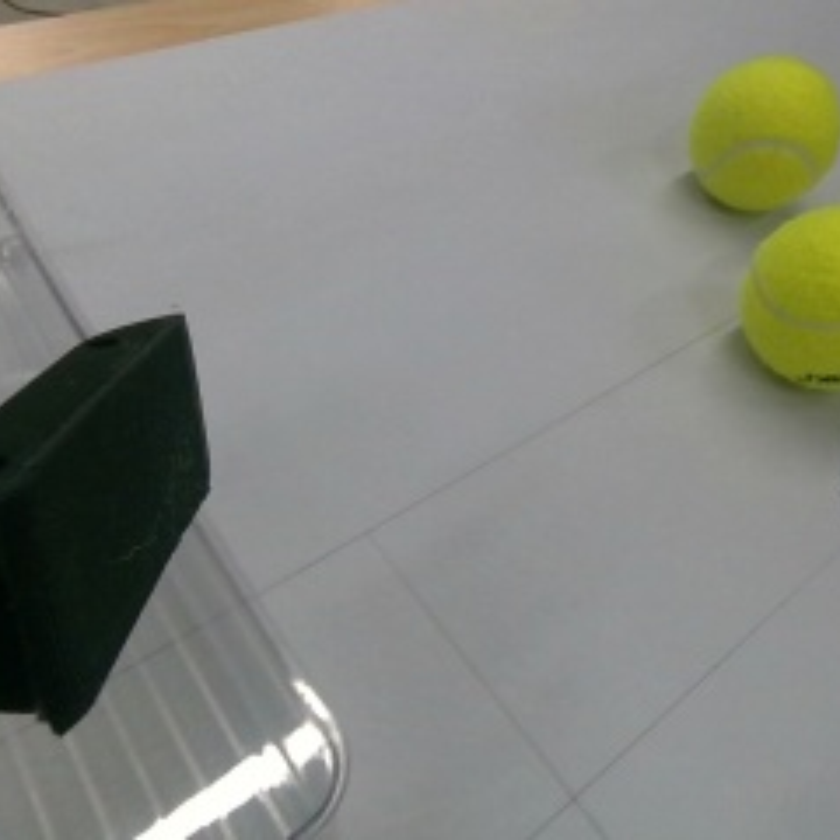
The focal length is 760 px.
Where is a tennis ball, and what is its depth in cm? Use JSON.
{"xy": [771, 120], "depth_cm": 31.8}
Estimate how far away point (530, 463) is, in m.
0.25
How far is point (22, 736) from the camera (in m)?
0.18
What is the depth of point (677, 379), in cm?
28.6
